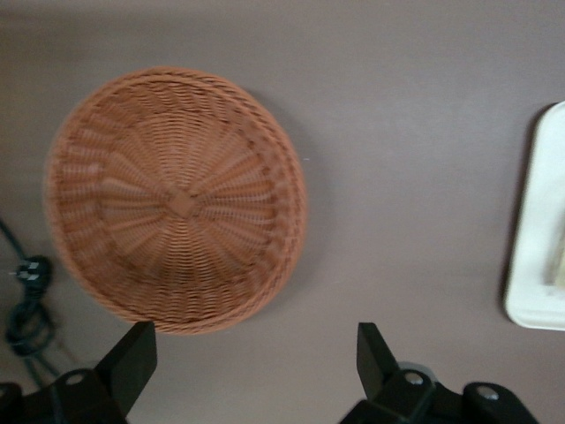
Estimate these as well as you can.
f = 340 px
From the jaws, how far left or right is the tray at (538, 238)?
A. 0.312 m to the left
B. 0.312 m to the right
B
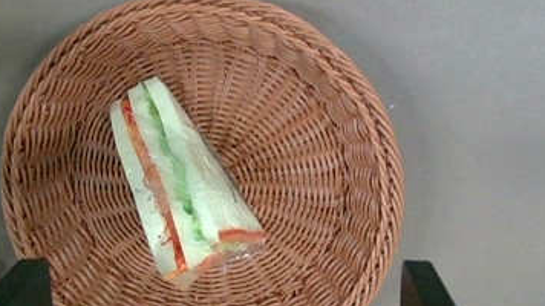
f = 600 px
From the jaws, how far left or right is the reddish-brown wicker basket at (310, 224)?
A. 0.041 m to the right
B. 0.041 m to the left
A
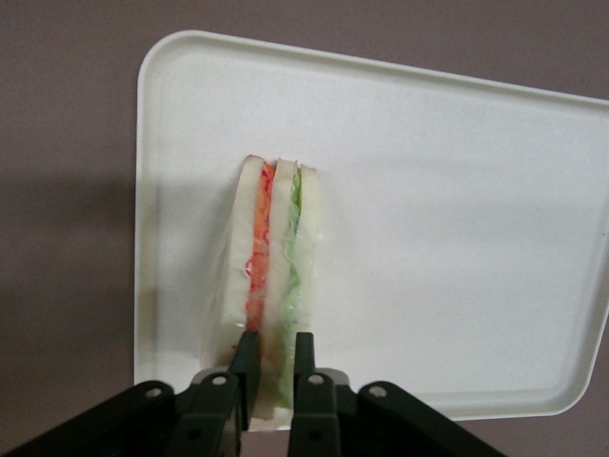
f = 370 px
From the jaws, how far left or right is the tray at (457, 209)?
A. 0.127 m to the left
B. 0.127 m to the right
B
